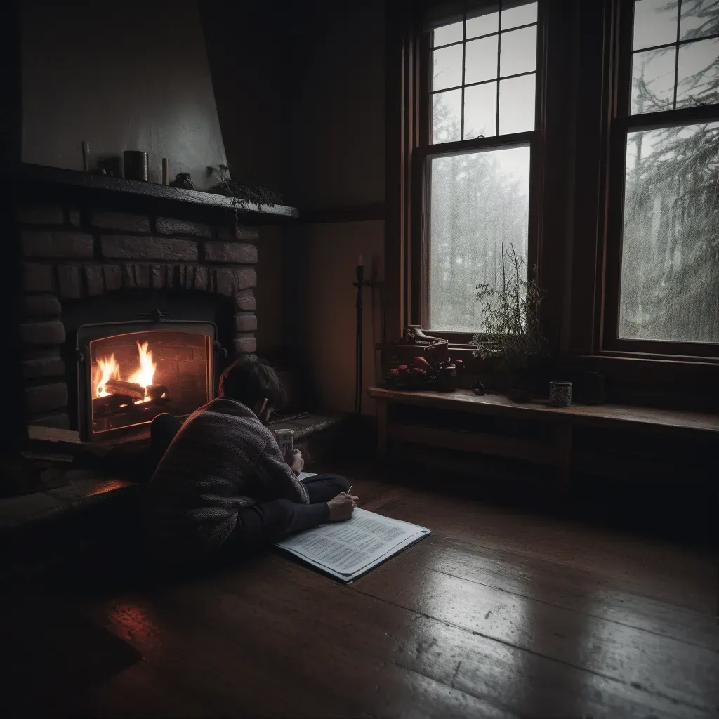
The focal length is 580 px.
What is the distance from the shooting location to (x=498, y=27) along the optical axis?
10.9 ft

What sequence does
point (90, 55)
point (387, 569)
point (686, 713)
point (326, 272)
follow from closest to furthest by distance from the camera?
point (686, 713) → point (387, 569) → point (90, 55) → point (326, 272)

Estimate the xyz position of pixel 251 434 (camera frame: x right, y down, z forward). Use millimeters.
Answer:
(-397, 273, 2121)

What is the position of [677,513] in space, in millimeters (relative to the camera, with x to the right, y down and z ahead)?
(1510, 732, 2756)

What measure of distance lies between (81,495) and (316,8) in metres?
3.40

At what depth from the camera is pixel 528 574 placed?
7.07 ft

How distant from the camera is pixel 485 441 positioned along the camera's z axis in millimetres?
3184

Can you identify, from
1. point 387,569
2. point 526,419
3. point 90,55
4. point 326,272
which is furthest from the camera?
point 326,272

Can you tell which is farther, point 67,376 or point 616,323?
point 616,323

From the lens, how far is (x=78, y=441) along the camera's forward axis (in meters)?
2.56

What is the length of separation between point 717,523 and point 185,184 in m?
2.99

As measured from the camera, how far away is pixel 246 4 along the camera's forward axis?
12.2 feet

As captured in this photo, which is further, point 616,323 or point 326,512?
point 616,323

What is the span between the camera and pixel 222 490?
82.0 inches

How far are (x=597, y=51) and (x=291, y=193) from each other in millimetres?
2105

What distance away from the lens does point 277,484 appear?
7.34ft

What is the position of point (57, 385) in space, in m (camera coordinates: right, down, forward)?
(-1.31, 0.11, 2.52)

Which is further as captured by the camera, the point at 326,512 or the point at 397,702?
the point at 326,512

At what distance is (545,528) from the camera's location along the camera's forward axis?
2.59 meters

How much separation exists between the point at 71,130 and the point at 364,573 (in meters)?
2.24

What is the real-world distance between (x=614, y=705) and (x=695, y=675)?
0.29 meters

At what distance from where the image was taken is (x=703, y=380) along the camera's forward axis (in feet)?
9.27

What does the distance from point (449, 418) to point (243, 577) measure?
1797 mm
